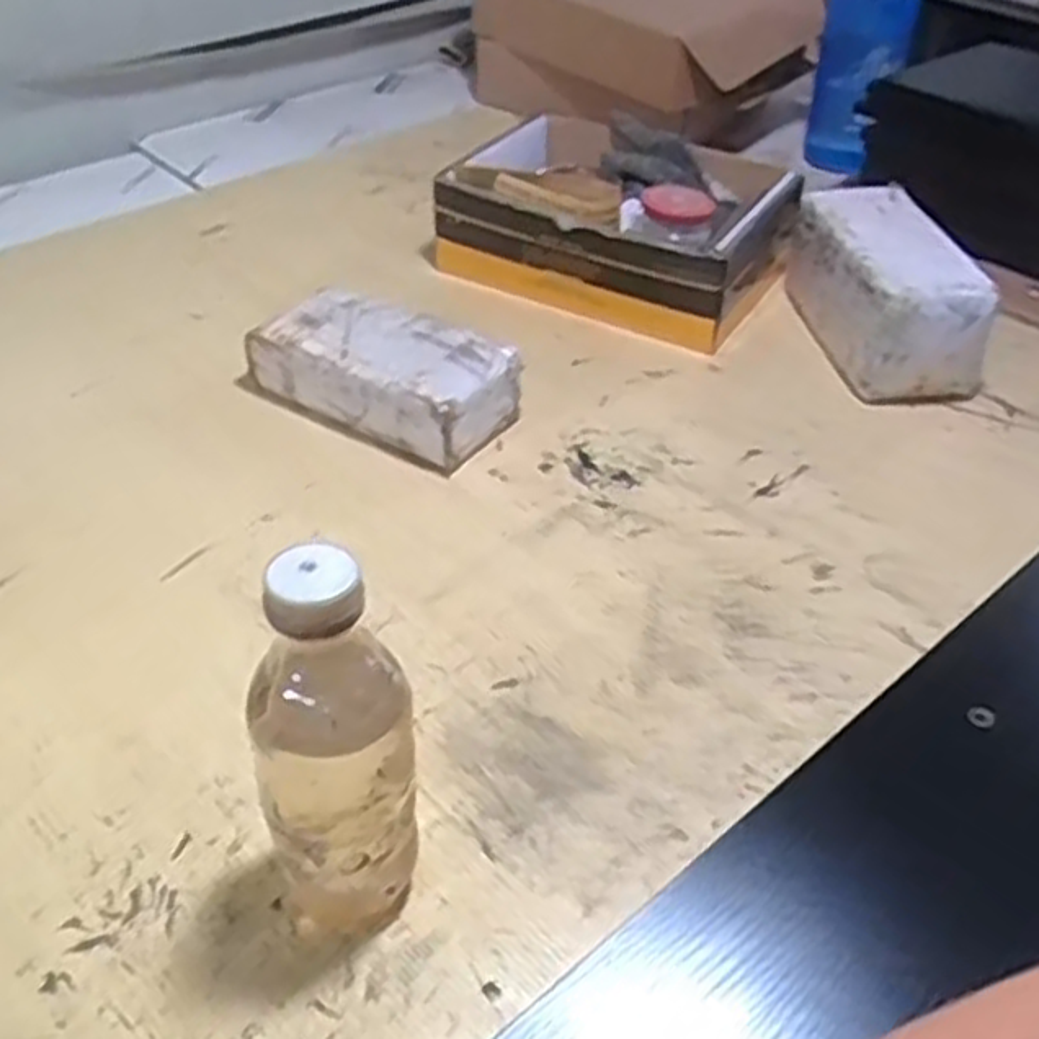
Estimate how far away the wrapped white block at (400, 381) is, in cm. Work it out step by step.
Edges: (274, 318), (511, 423)
Physical size ≈ 21.4 cm
Size in pixels = √((511 - 274)² + (423 - 318)²) = 259 px
Focal length ≈ 1060 px
Distance from the camera = focal length × physical size / size in pixels = 1060 × 21.4 / 259 = 87.6 cm
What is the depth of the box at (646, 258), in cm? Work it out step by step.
Edges: (434, 177), (780, 270)
Physical size ≈ 36.2 cm
Size in pixels = √((780 - 434)² + (270 - 177)²) = 358 px
Distance from the camera = focal length × physical size / size in pixels = 1060 × 36.2 / 358 = 107.2 cm
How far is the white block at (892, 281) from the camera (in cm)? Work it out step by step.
Edges: (892, 185), (892, 402)
Physical size ≈ 19.5 cm
Size in pixels = 402 - 185 = 217 px
Distance from the camera = focal length × physical size / size in pixels = 1060 × 19.5 / 217 = 95.3 cm
